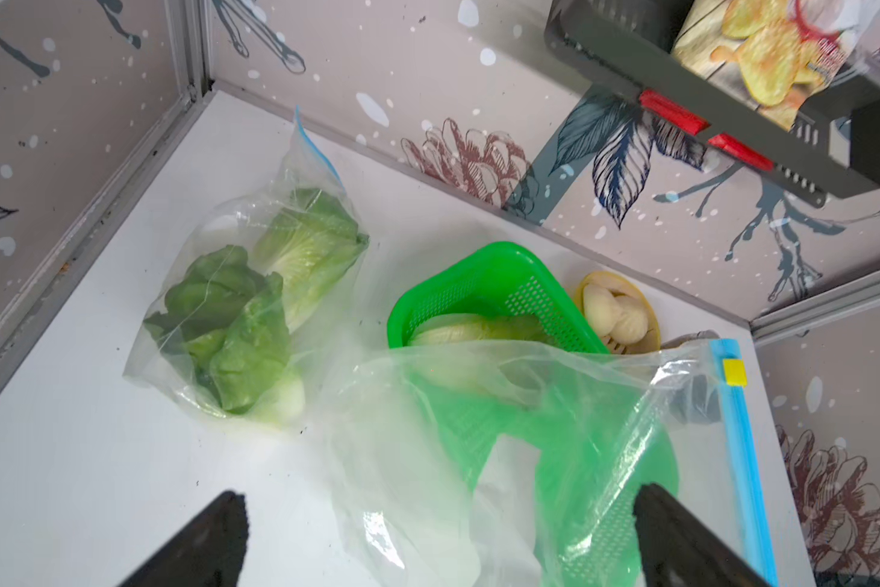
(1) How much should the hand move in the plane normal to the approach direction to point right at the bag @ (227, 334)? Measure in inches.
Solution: Shift 6.5 inches to the left and 3.8 inches down.
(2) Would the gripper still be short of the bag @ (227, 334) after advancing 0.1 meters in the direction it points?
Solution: yes
